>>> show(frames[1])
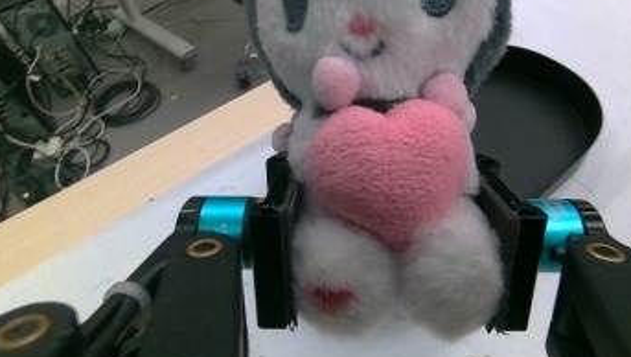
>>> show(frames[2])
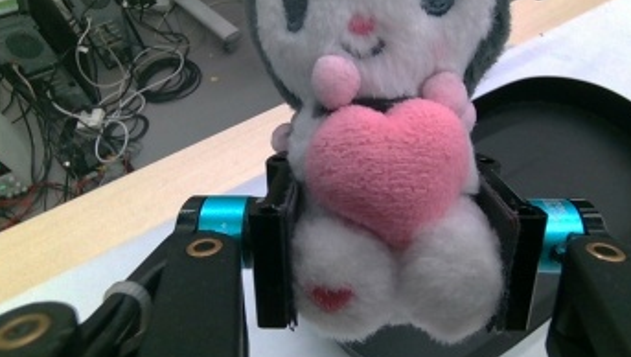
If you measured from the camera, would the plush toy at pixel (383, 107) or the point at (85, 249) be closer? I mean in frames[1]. the plush toy at pixel (383, 107)
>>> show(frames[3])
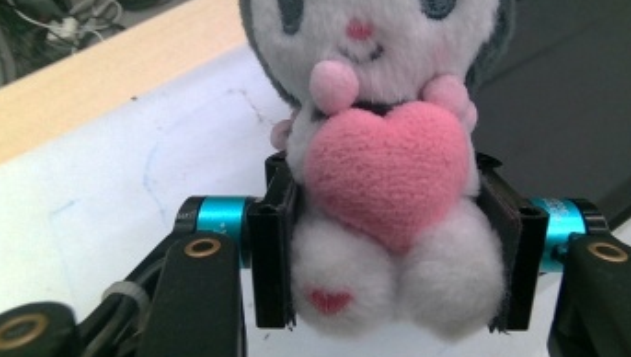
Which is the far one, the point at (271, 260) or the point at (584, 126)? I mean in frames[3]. the point at (584, 126)
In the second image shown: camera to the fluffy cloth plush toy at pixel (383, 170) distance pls 6.8 cm
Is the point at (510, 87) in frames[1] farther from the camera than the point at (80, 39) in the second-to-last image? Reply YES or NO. NO
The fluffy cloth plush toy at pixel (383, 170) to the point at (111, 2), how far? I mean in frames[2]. 156.2 cm
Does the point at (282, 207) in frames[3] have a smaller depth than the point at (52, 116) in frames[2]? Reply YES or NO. YES
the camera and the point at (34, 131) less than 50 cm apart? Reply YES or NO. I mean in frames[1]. NO
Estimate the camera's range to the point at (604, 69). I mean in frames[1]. 37.2 cm
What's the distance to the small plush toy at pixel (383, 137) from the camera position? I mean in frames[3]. 6.9 cm
